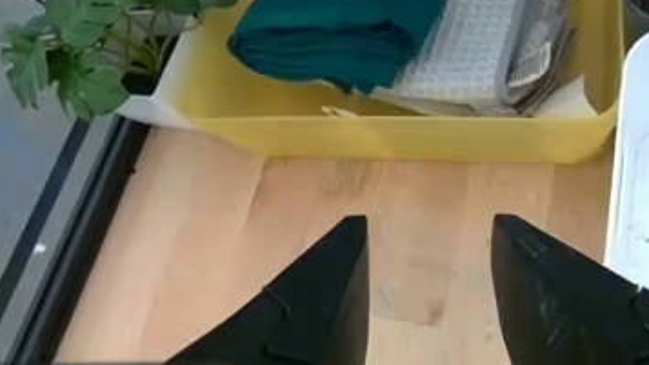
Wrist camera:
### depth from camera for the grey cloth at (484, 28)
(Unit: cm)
About 31.1 centimeters.

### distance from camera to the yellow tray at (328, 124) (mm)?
About 323 millimeters.

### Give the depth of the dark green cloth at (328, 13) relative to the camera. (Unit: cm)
The depth is 32.3 centimeters.

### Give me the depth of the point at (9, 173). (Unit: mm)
1869 millimeters or so.

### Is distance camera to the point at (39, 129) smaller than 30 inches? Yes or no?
no

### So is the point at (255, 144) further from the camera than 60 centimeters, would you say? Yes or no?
no

